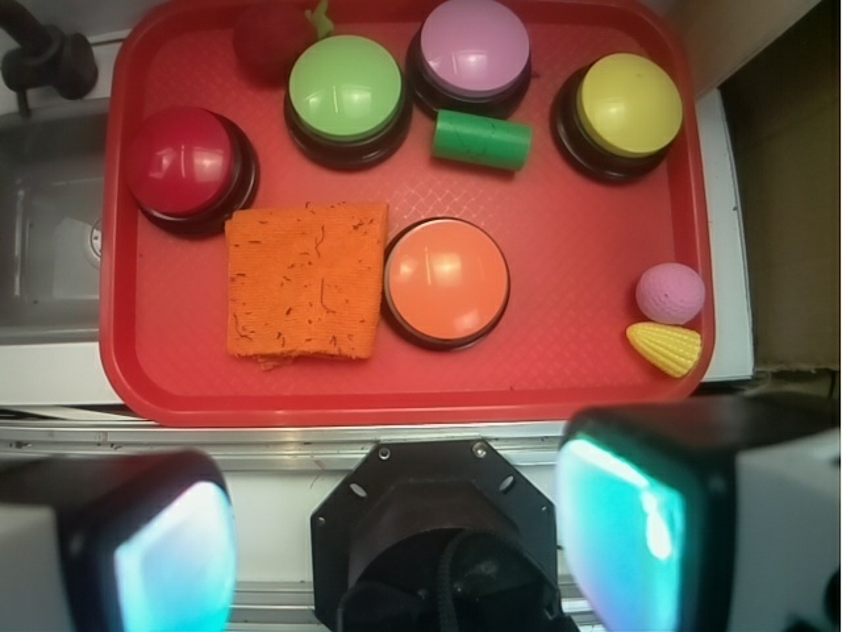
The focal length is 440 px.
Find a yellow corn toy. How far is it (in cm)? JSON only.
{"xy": [665, 349], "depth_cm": 27.3}
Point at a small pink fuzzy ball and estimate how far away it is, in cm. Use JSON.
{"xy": [671, 294], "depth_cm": 26.5}
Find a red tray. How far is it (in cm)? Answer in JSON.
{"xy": [554, 369], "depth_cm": 29.3}
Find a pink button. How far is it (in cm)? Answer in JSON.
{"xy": [476, 45], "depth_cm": 26.4}
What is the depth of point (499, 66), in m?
0.27
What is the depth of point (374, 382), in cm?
29.3
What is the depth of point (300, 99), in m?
0.27
